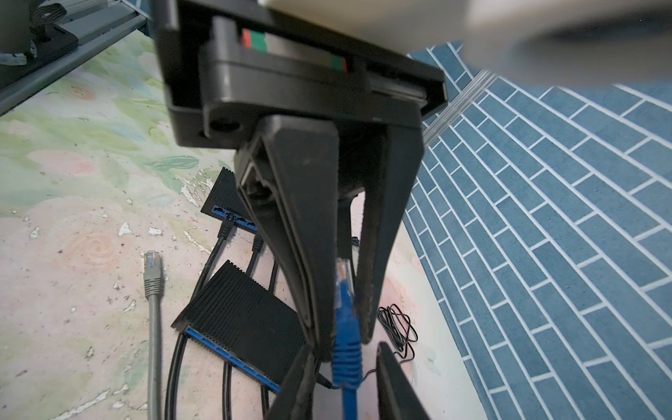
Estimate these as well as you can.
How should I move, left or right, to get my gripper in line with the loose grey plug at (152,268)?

left

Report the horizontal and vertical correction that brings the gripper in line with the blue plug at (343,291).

right by 2 mm and up by 25 mm

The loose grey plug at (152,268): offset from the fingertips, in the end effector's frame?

left by 178 mm, down by 52 mm and forward by 121 mm

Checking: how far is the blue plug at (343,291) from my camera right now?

90 mm

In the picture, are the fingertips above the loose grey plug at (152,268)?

no

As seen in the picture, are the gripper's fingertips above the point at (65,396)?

yes

